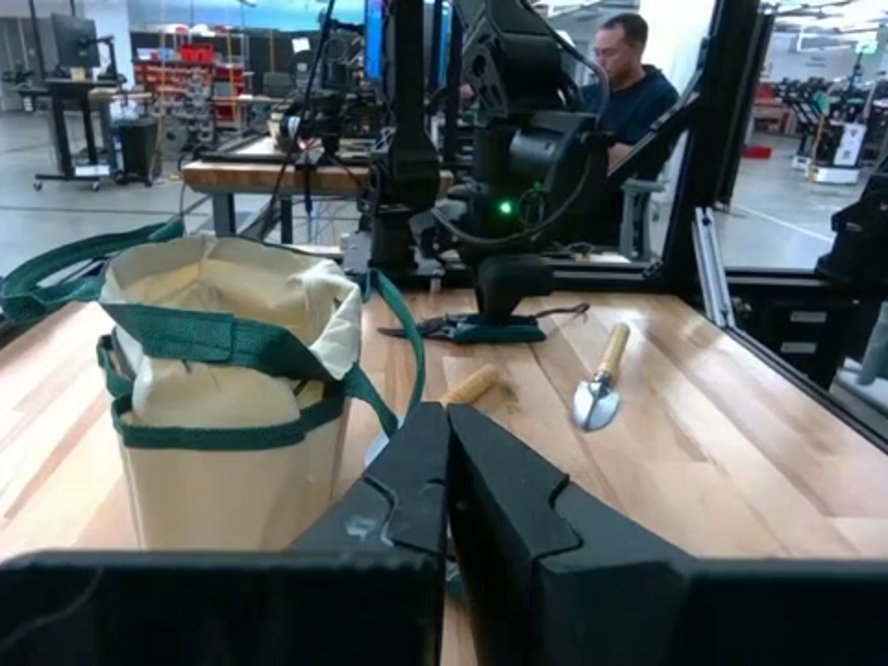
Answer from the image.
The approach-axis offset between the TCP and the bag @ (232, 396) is 0.124m.
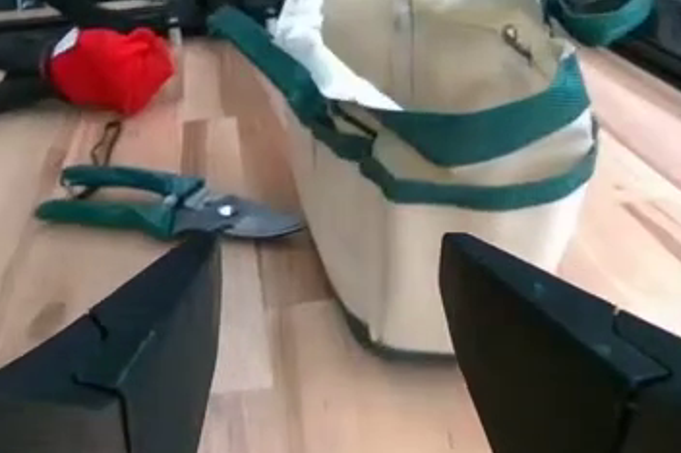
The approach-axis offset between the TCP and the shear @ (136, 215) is 0.246m.
